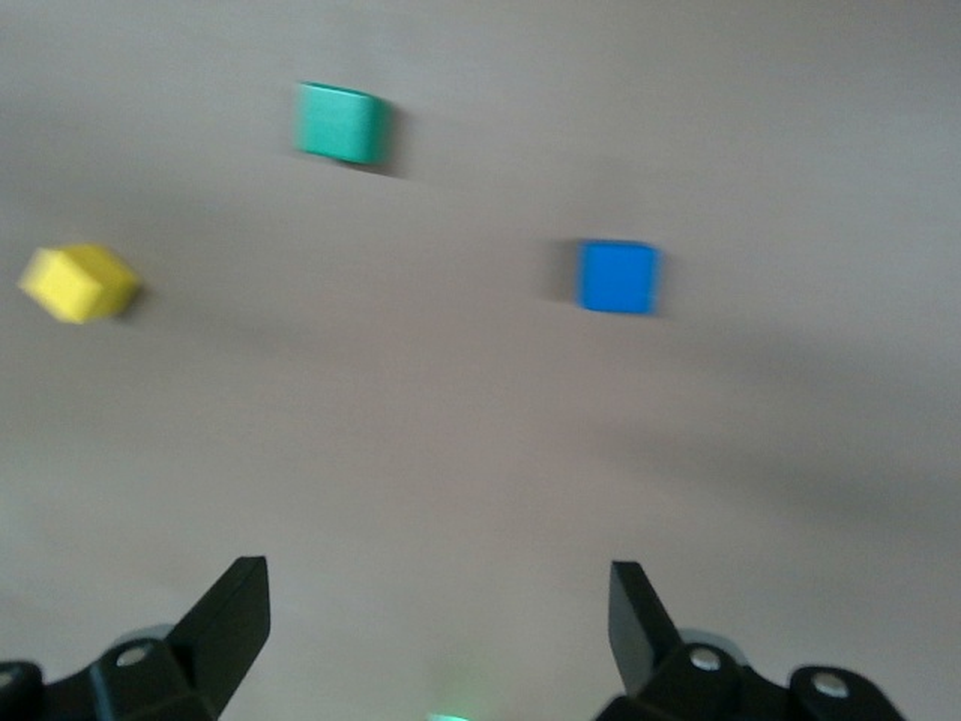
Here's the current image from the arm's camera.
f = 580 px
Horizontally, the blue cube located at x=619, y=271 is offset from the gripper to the right.
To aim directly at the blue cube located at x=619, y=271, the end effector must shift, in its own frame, up.
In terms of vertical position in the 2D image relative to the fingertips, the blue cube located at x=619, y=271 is further up.
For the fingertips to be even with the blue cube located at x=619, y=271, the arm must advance 27.3 cm.
